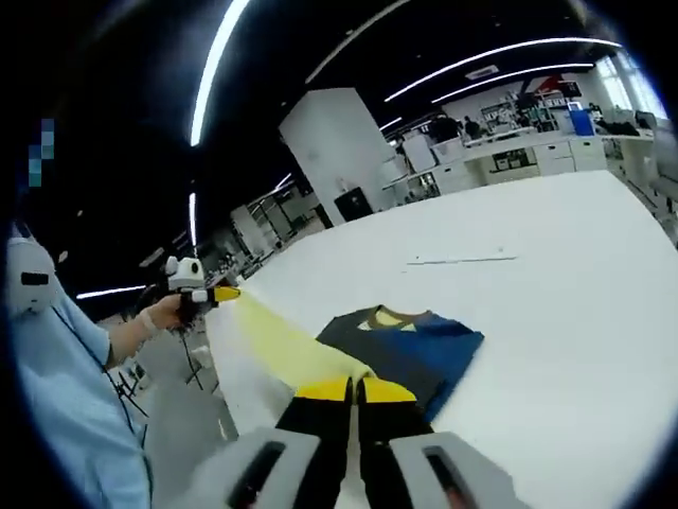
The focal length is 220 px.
How far away does the spot at pixel [461, 305] sit from the point where this was shot, in m? Number only.
=> 0.36
what is distance of the spot at pixel [393, 169] to the camera
I need it in m. Number only.
=> 2.49
Let me know whether the spot at pixel [512, 171] is farther from the camera than 1 m. (yes/no)
=> Yes
